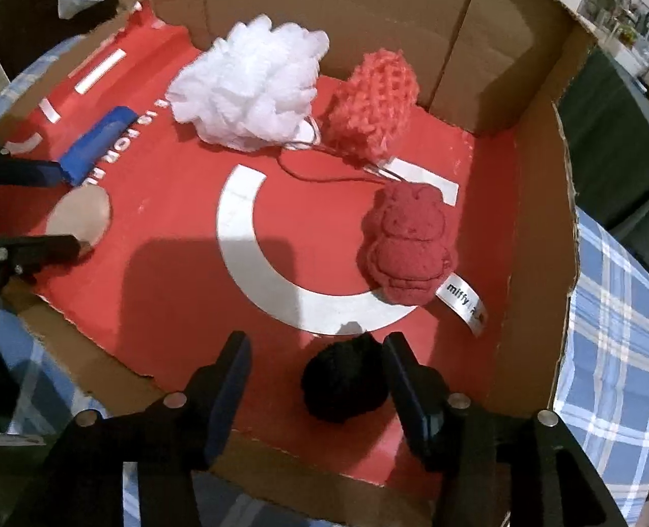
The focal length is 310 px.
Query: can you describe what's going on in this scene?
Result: an open cardboard box with a red inside sits on a blue and white plaid cloth, holding a few soft items like a white puff, a coral puff, a dark red plush and a fuzzy black ball. black gripper fingers reach in from the bottom, and more black gripper parts show on the left near a blue object and a round beige piece.
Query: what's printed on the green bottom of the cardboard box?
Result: the bottom of the box is actually red, with a big white curved shape and some white lettering on it.
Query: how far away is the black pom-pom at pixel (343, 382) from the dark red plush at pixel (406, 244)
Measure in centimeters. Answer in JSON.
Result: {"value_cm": 6.8}
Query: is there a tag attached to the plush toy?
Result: yes, a white one
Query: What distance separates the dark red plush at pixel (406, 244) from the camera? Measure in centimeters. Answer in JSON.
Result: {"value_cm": 14.3}
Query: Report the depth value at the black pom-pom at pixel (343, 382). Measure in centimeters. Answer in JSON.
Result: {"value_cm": 11.8}
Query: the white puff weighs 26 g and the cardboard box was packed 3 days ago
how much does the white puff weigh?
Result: 26 g
